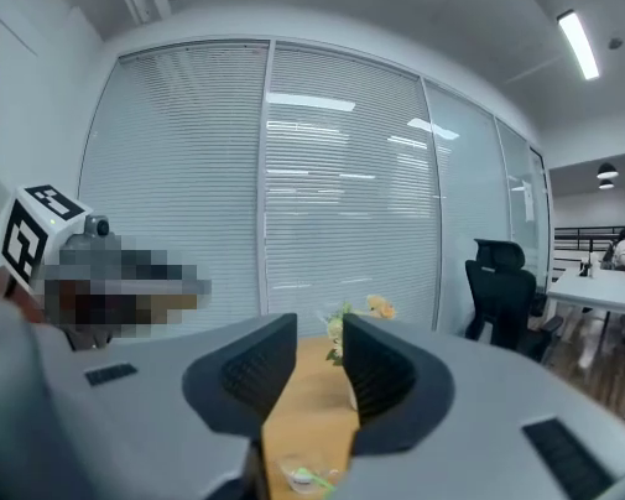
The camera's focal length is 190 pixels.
Point <392, 88> has a depth from the camera of 88.1 centimetres.
A straight line from point <155, 222> to point <392, 88> would be 157.1 centimetres long.
From where the picture was taken, point <155, 222> is about 71.4 centimetres away.
Of the two, point <463, 84> and point <172, 192>, the one nearest the camera is point <172, 192>.
In the comparison between point <473, 136> and point <248, 235>, the closer to the camera is point <248, 235>.
